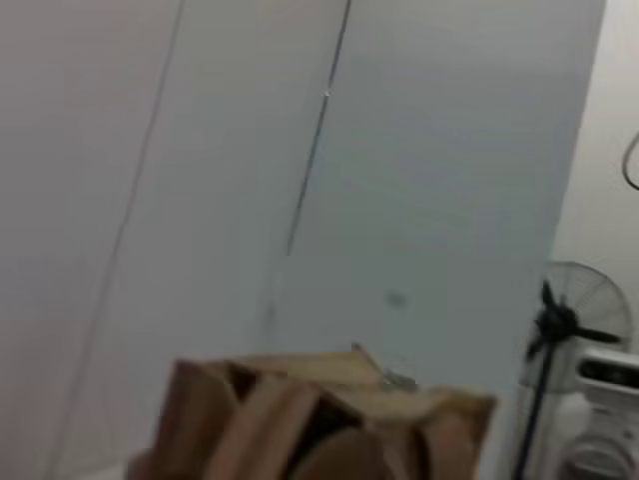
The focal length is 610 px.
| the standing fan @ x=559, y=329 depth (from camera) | 247.4 cm |
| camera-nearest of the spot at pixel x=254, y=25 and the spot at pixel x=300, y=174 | the spot at pixel x=254, y=25 |
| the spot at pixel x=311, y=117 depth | 102.5 cm |
